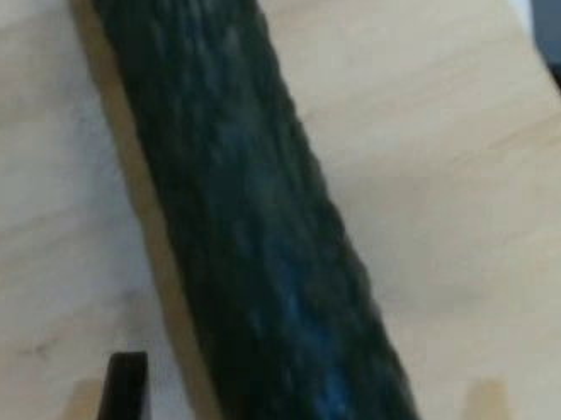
Camera-to-spot at pixel 223,261 range in cm? Roughly is fine. Say it as you would aloud. Twenty-one centimetres.
How far back from the lens is the spot at pixel 11,79 in cm? Roughly is fine. Say it as you would aloud. Twenty-four centimetres.
Find the distance between the spot at pixel 77,344 and the camera. Measure in cm. Roughly is fine. Say it as you would aloud. Twenty-three centimetres.
Depth to the spot at pixel 420,279, please. Measure in cm. Roughly is fine. Say it as you would aloud. Twenty-five centimetres.
what depth is the spot at pixel 429,109 at
Measure in cm. Roughly is fine. Say it as you would aloud. Twenty-six centimetres.
I want to know how far the spot at pixel 456,220 is from the camera. Measure in cm. Roughly is fine. Say it as you would aloud. Twenty-five centimetres.
How much distance lies between the spot at pixel 456,220 and the spot at pixel 11,79, point to point in cm? Roughly is fine. Say it as you would aloud. Eleven centimetres.
What's the z-distance of the spot at pixel 84,279 from the camera in cm? Roughly is fine. Say it as you would aloud. Twenty-four centimetres.
